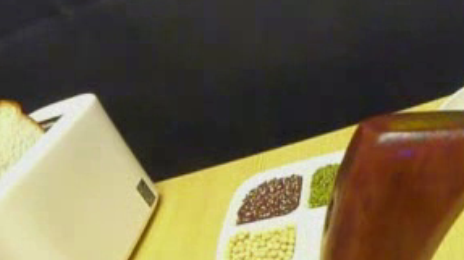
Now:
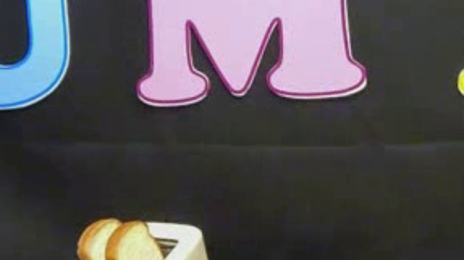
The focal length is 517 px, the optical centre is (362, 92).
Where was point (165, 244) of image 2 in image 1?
[48, 124]
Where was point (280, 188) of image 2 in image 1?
[199, 26]
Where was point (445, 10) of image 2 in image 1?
out of view
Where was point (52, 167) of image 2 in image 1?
out of view
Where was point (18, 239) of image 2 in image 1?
out of view
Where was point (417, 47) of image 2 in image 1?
out of view
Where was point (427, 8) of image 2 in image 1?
out of view
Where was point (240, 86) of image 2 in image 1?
out of view
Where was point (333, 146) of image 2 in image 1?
out of view
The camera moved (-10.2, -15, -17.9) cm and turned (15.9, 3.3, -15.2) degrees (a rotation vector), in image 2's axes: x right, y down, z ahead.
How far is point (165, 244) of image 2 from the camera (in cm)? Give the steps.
Match in image 1: (48, 124)
Lens distortion: too large to triangulate
Depth by eye: about 62.2 cm
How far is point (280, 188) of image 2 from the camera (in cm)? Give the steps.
Match in image 1: (199, 26)
Lens distortion: too large to triangulate
Depth by eye: about 80.0 cm
